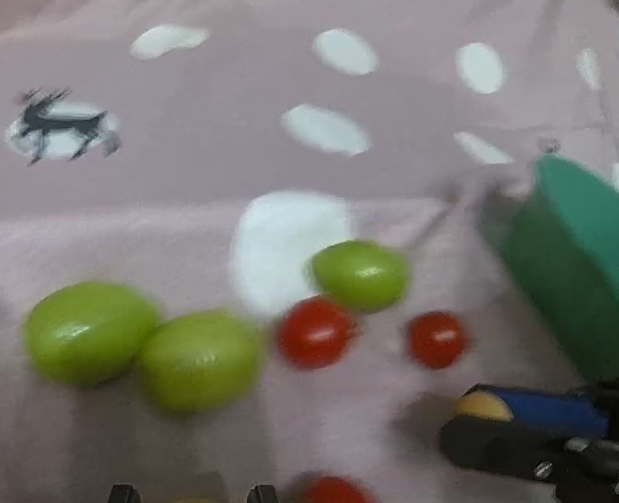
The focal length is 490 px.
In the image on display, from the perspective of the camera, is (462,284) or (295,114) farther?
(295,114)

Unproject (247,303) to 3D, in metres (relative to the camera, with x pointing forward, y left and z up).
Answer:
(0.217, 0.028, -0.023)

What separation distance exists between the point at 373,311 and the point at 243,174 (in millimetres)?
116

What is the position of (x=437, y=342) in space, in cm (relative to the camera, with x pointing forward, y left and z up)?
(21.7, -5.9, -3.8)

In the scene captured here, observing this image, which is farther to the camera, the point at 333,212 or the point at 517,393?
the point at 333,212

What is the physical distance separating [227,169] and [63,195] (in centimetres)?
10.1

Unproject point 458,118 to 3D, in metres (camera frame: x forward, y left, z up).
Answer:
(0.541, -0.177, 0.160)

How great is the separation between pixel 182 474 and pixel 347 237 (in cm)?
14.6

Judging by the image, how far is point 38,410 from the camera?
5.60 inches

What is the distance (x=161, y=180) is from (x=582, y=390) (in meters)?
0.229

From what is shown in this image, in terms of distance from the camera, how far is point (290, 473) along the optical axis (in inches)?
6.37

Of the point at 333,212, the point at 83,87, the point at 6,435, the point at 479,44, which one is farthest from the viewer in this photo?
the point at 479,44

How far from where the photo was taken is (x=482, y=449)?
5.62 inches

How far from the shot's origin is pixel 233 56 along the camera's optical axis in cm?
42.9

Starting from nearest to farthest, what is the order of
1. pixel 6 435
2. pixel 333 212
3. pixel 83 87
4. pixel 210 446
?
pixel 6 435
pixel 210 446
pixel 333 212
pixel 83 87

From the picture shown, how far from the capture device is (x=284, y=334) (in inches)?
7.60

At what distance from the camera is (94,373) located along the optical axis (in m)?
0.149

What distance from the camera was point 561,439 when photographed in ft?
0.420

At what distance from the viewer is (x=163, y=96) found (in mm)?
345

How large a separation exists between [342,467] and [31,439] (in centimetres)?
11.4

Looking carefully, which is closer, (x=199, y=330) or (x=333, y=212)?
(x=199, y=330)

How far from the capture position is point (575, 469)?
0.114 m

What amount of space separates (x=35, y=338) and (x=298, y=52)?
1.415 ft
